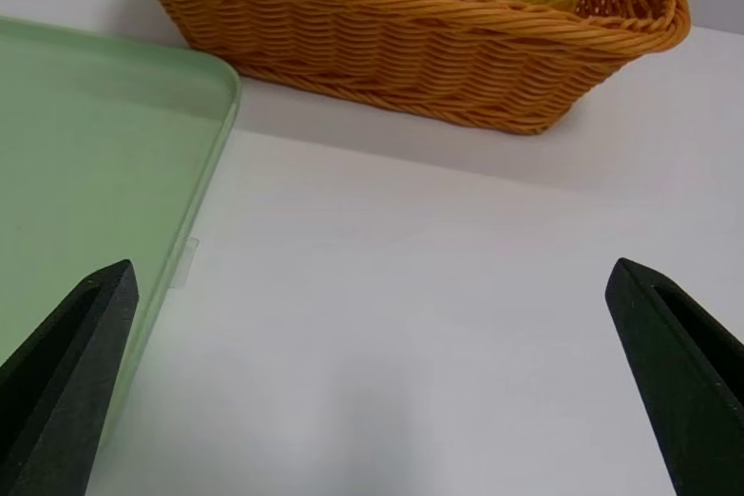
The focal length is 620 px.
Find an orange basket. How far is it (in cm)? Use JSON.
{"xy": [385, 39], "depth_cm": 31.4}
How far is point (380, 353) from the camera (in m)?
0.271
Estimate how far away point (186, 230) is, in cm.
29.8
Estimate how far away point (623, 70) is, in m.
0.416
